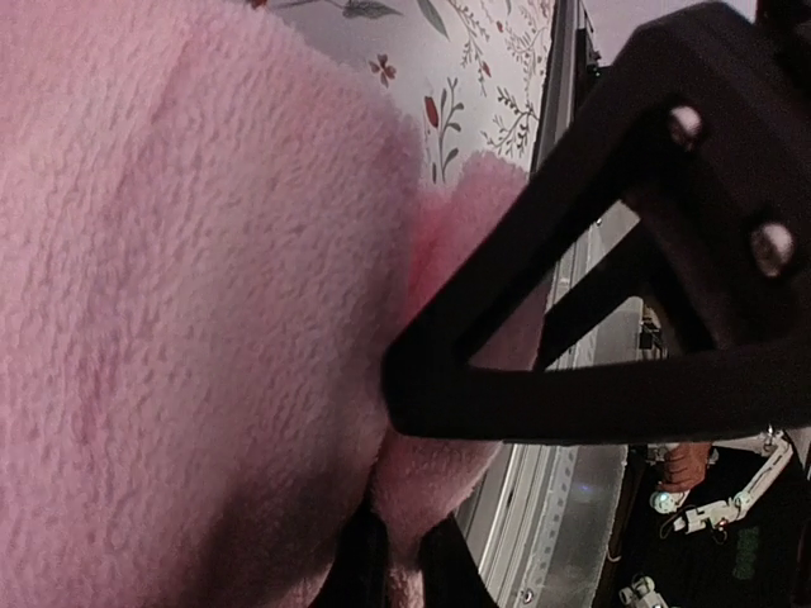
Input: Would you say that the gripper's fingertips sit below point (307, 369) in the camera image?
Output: Yes.
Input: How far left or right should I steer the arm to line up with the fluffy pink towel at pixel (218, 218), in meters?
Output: My estimate is 0.030 meters to the left.
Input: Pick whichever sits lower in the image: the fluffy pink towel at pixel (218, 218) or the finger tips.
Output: In the image, the finger tips appear lower than the fluffy pink towel at pixel (218, 218).
